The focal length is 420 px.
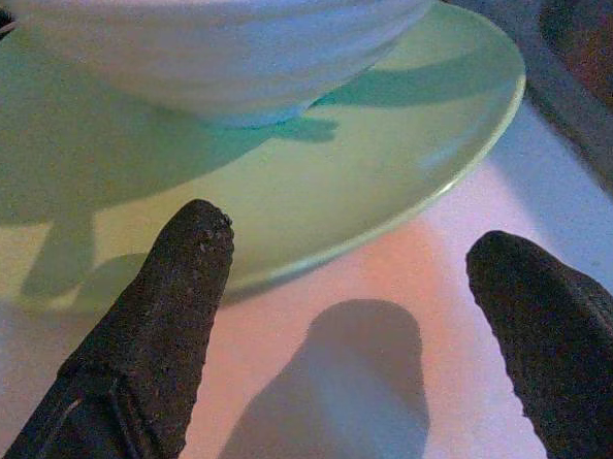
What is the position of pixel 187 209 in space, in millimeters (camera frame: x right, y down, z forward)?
(-27, -4, 94)

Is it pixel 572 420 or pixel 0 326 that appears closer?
pixel 572 420

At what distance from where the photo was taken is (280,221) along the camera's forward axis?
138 millimetres

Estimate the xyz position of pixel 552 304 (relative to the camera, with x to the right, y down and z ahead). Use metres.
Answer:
(0.044, 0.013, 0.073)

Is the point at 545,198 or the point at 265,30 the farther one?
the point at 545,198

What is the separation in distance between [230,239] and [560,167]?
5.42 inches

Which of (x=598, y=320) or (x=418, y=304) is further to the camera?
(x=418, y=304)

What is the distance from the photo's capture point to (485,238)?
0.099 m

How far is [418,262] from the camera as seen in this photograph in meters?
0.134

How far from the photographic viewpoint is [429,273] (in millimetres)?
132

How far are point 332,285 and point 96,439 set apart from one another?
0.083 metres

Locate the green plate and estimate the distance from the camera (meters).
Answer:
[391, 177], 0.147 meters

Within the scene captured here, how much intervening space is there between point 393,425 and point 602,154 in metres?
0.141

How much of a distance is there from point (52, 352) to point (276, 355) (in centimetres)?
6.4

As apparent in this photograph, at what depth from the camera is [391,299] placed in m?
0.127

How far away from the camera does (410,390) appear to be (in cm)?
11.2

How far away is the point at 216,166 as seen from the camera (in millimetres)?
153

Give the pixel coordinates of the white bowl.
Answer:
(215, 53)

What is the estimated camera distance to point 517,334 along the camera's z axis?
0.082m
